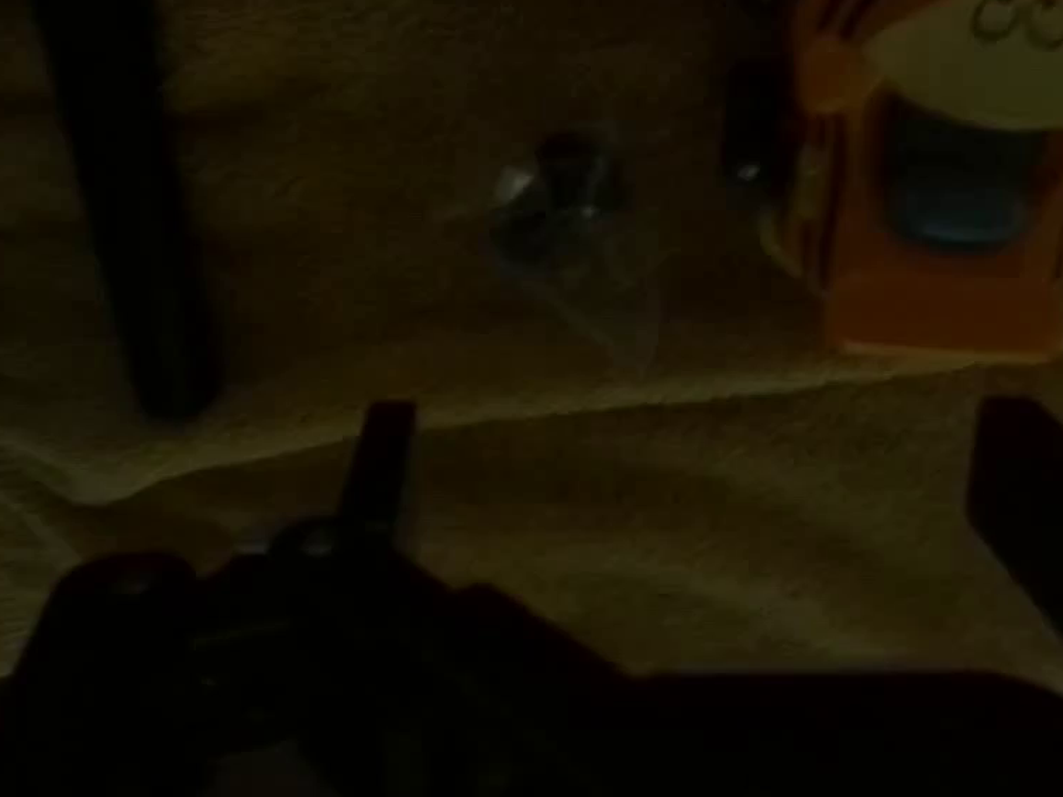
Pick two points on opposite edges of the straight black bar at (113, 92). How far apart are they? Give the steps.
Real size ≈ 2.5 cm
Edges: (56, 107), (163, 80)
Apparent size = √((163 - 56)² + (107 - 80)²) = 110 px
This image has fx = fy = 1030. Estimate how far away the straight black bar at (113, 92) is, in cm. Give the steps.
Distance = focal length × real size / apparent size = 1030 × 2.5 / 110 = 23.4 cm
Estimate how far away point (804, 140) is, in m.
0.21
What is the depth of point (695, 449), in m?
0.29
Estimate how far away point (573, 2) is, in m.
0.23
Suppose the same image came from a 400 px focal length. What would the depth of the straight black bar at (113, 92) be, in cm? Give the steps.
Distance = focal length × real size / apparent size = 400 × 2.5 / 110 = 9.1 cm
